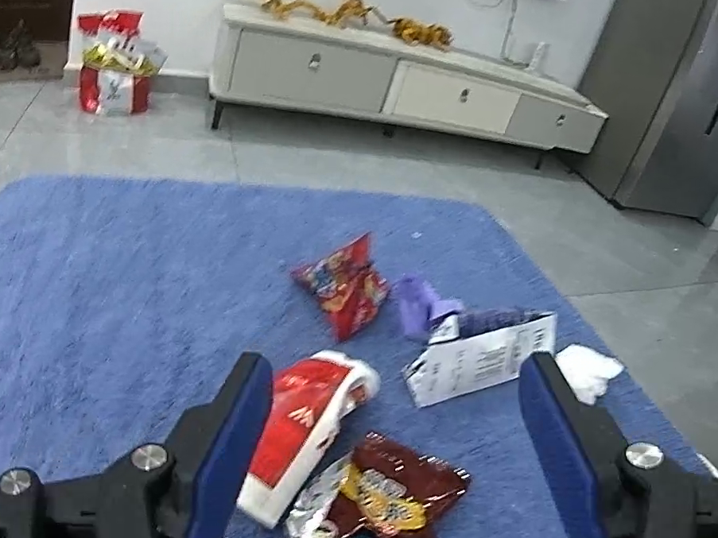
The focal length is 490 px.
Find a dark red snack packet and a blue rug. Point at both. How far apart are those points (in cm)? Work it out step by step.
Dark red snack packet: at (347, 286), depth ≈ 36.1 cm
Blue rug: at (100, 307), depth ≈ 31.3 cm
Difference in the image plane ≈ 18.4 cm
Depth difference = 36.1 - 31.3 = 4.8 cm
Distance = √(difference in the image plane² + depth difference²) = √(18.4² + 4.8²) = 19.0 cm
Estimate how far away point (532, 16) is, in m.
2.108
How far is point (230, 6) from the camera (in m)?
1.547
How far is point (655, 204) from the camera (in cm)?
233.7
